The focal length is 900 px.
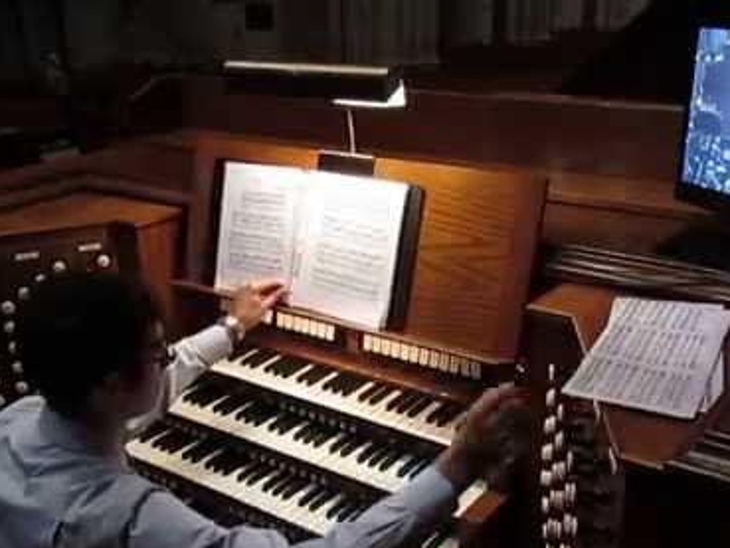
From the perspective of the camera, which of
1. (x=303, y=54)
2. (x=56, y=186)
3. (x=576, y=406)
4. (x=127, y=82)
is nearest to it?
(x=576, y=406)

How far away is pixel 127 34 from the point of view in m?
9.92

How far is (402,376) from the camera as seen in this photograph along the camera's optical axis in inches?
97.4

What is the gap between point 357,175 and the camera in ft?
8.09

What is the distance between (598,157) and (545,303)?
97cm

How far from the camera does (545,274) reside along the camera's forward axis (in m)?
2.16

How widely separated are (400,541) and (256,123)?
82.4 inches

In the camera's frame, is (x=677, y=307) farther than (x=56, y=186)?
No

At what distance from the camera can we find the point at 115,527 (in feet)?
4.69

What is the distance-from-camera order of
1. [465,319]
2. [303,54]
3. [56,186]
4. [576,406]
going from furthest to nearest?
[303,54]
[56,186]
[465,319]
[576,406]

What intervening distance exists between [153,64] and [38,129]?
201 cm

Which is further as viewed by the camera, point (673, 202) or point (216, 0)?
point (216, 0)

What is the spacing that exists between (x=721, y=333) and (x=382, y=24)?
241 inches

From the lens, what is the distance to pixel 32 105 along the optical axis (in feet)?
27.8

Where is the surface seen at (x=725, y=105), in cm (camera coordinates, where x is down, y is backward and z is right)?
(-38, -208, 81)

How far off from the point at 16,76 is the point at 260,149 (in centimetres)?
891

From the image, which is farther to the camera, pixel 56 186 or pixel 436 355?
pixel 56 186

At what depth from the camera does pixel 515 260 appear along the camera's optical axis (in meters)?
2.16

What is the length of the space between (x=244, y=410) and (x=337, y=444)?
0.35m

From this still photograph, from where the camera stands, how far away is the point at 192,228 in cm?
273

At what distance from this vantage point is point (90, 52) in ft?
33.6

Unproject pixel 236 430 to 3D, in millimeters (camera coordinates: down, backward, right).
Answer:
(446, -2527, -367)

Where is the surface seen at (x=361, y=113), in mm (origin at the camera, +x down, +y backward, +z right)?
(-541, -3107, -14)
